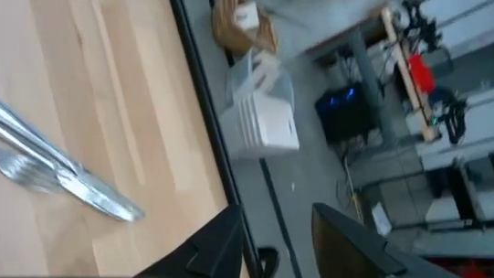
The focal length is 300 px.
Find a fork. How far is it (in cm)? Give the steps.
Position in the image: (22, 169)
Edge pixels: (2, 174), (13, 151)
Size in pixels = √((13 - 2)² + (174 - 151)²) = 25 px
Real size ≈ 2.7 cm
Depth = focal length · real size / size in pixels = 300 · 2.7 / 25 = 32.4 cm
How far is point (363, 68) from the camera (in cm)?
275.3
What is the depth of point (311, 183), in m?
2.42
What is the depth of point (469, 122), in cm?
304.7
